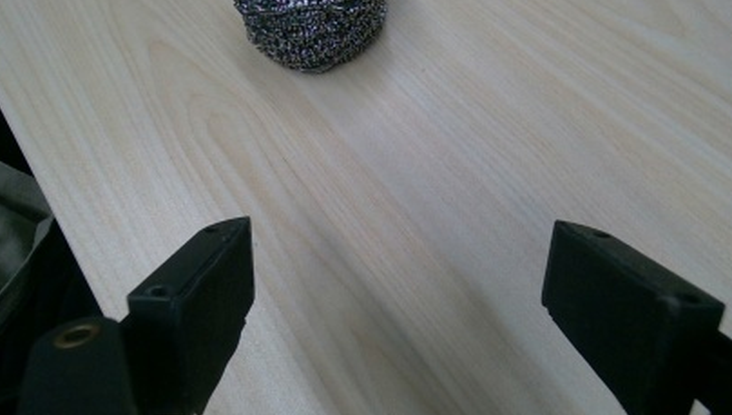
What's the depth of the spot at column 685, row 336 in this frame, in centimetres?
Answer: 6 cm.
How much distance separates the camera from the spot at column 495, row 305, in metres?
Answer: 0.13 m.
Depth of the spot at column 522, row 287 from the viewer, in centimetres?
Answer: 13 cm.
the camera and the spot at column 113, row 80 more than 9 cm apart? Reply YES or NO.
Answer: YES.
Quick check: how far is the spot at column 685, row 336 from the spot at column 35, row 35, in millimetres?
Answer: 256 mm.
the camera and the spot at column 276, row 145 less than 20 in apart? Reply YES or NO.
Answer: YES.
